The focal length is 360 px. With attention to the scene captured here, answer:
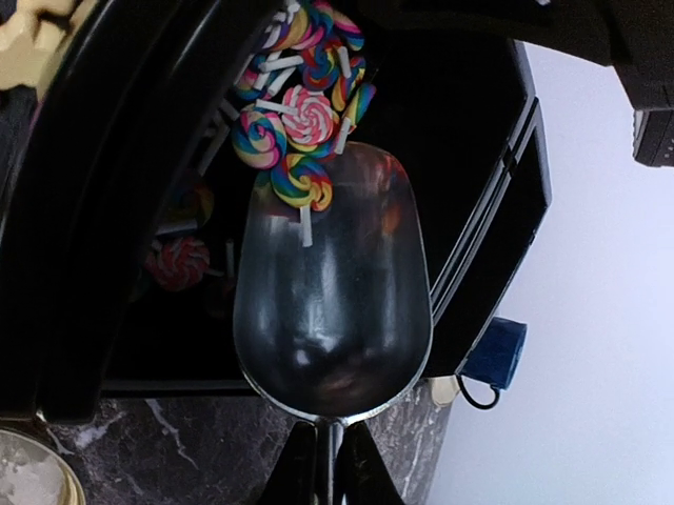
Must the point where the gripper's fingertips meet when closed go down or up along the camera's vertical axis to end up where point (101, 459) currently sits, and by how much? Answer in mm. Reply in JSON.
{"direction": "down", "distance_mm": 40}

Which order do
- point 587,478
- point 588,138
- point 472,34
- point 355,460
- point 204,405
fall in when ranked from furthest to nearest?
point 587,478
point 588,138
point 204,405
point 472,34
point 355,460

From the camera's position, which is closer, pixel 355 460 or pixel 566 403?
pixel 355 460

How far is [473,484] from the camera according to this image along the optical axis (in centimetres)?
58.5

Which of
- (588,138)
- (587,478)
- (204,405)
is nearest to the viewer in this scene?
(204,405)

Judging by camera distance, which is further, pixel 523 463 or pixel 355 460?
pixel 523 463

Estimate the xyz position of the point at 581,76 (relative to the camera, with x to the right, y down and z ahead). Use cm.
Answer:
(36.0, -25.0, 37.9)

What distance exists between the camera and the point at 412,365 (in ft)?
0.331

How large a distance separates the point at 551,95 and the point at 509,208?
1.120ft

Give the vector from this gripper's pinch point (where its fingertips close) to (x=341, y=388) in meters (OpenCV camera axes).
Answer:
(0.004, -0.013, 0.005)

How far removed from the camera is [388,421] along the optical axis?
1.150ft

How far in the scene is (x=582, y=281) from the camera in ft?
1.417

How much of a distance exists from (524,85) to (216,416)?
0.685 ft

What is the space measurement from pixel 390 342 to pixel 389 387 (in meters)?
0.015

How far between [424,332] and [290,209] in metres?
0.059

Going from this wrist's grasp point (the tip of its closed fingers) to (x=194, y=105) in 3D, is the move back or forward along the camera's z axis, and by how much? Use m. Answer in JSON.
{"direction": "back", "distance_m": 0.051}

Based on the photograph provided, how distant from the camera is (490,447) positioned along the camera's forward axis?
1.824 ft

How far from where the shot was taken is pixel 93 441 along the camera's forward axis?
11.7 centimetres

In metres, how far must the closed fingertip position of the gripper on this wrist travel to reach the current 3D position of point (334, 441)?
0.016

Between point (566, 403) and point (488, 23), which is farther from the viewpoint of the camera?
point (566, 403)

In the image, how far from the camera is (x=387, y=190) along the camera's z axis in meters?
0.126

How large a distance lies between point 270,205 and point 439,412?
51.2cm

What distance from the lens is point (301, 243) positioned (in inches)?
4.68

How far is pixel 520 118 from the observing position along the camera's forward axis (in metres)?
0.119

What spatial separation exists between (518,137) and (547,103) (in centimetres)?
41.7

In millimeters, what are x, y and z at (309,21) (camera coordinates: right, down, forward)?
(-6, -71, 96)

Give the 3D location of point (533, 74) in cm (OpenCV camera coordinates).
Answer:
(30.2, -26.2, 42.4)
